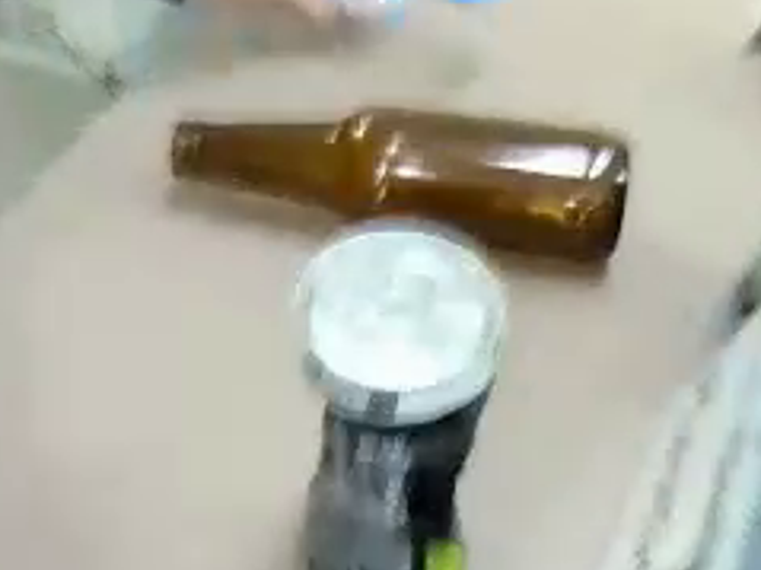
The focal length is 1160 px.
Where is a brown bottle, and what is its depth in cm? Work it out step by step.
Pixel: (533, 189)
Edges: (175, 127), (621, 202)
Size in the image = √((621 − 175)² + (202 − 127)²) = 452 px
Actual size ≈ 18.9 cm
Distance from the camera = focal length × actual size ÷ size in the image = 1160 × 18.9 ÷ 452 = 48.5 cm
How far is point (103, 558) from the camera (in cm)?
39.3
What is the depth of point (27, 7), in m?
2.062
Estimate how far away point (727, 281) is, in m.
0.465
